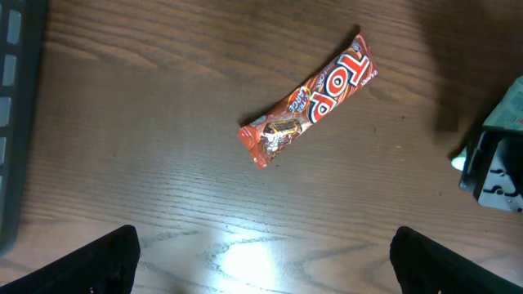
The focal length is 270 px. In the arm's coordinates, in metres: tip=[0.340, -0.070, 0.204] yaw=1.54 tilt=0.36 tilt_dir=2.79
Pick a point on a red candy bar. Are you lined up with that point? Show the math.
Red candy bar: at (273, 131)
Going straight down, the gripper lands at: (240, 155)
Offset right in the image: about 0.034 m
Offset up in the image: about 0.030 m
Image right, in the arm's axes = (cos(yaw), sin(yaw)) = (cos(1.54), sin(1.54)) = (0.031, 1.000)
Image up, in the arm's axes = (-sin(yaw), cos(yaw)) = (-1.000, 0.031)
Move = offset right * image right + offset up * image up = 0.034 * (0.031, 1.000) + 0.030 * (-1.000, 0.031) = (-0.029, 0.035) m
Target = tip + move = (0.340, -0.070) + (-0.029, 0.035) = (0.311, -0.035) m
Distance to move = sqrt((-0.029)^2 + 0.035^2) = 0.045 m
Lined up (within 0.02 m)? 0.045 >= 0.02, so no
